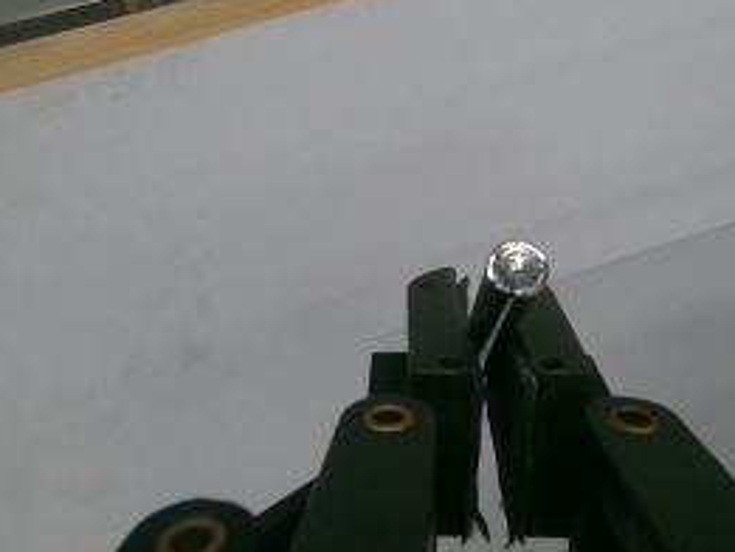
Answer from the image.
depth reading for the spot at pixel 666,277 (centimetres): 23.7
which nearer the spot at pixel 108,249 vs the spot at pixel 119,435: spot at pixel 119,435
the spot at pixel 71,18 vs the spot at pixel 319,207 nearer camera: spot at pixel 319,207
